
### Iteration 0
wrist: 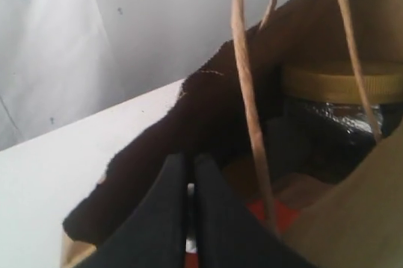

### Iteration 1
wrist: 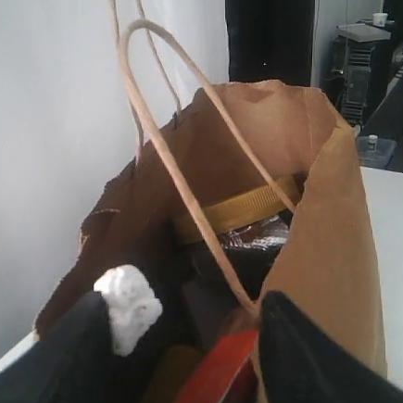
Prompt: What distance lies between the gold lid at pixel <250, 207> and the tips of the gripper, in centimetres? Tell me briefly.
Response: 18.0 cm away.

